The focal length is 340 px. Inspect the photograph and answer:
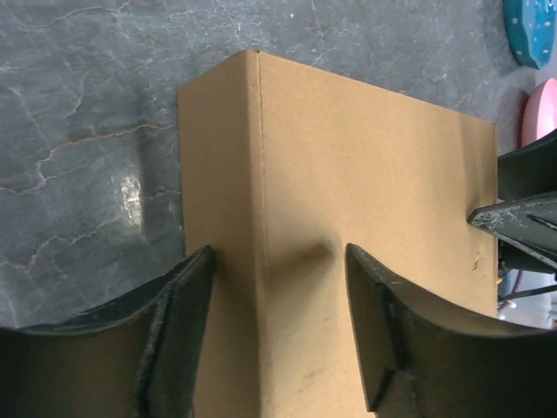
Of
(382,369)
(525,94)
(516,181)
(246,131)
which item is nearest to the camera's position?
(382,369)

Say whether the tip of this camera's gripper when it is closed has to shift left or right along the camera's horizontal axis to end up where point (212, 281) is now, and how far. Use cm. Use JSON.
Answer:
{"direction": "left", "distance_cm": 2.8}

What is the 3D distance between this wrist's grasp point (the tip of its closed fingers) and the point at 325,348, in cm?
4.7

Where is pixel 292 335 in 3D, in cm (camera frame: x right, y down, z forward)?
(0.4, 5.0, 13.6)

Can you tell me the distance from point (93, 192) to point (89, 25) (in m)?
0.069

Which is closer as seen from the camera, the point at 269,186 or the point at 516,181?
the point at 269,186

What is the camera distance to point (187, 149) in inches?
6.30

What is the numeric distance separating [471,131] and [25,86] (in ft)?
0.879

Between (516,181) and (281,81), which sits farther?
(516,181)

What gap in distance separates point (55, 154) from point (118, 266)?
5.3 cm

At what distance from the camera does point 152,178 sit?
0.525 ft

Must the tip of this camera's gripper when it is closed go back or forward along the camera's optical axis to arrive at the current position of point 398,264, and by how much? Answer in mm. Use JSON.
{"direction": "forward", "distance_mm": 40}

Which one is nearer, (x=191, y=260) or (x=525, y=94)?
(x=191, y=260)

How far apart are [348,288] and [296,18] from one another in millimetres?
171

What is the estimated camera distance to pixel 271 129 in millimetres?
127

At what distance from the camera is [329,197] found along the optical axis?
15.0 cm

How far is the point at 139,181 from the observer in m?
0.156

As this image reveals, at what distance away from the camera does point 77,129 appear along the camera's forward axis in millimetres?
139

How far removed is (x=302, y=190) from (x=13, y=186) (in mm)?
109

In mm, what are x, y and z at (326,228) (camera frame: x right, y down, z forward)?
(19, 8, 149)

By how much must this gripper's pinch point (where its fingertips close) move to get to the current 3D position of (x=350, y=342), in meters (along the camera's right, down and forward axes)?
(0.033, 0.044, 0.012)

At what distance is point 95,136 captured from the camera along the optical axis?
143 millimetres

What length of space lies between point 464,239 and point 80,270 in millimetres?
244

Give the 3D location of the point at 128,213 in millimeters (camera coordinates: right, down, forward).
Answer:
(-70, 2, 153)

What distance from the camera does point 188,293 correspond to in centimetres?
11.0

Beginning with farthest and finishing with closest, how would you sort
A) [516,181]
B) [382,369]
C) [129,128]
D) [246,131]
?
[516,181] → [129,128] → [246,131] → [382,369]

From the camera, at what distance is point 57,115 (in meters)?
0.134
